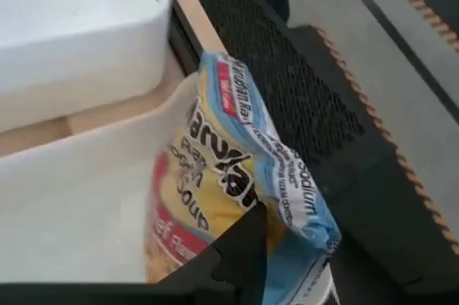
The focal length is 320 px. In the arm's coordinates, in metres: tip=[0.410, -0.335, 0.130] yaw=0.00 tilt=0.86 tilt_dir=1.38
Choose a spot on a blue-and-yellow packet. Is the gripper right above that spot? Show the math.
Blue-and-yellow packet: pixel (239, 168)
Spot straight below the gripper: (299, 220)
Offset right in the picture ≈ -0.021 m
Offset up in the picture ≈ 0.018 m
Picture right, in the arm's axes = (cos(yaw), sin(yaw)) = (cos(0.00), sin(0.00)) = (1.000, 0.000)
Picture up, in the arm's axes = (-sin(yaw), cos(yaw)) = (0.000, 1.000)
Move = offset right · picture right + offset up · picture up = -0.021 · (1.000, 0.000) + 0.018 · (0.000, 1.000) = (-0.021, 0.018) m
Goal = tip + move = (0.410, -0.335) + (-0.021, 0.018) = (0.389, -0.317) m
Length of the move = √((-0.021)² + 0.018²) = 0.028 m
Lined up (within 0.02 m)? 0.028 ≥ 0.02, so no
